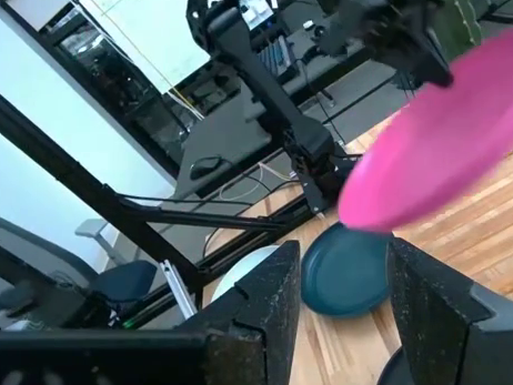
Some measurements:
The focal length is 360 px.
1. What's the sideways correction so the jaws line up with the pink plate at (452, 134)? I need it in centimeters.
Maybe 10 centimeters to the right.
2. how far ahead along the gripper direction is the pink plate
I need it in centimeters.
Roughly 20 centimeters ahead of the tips.
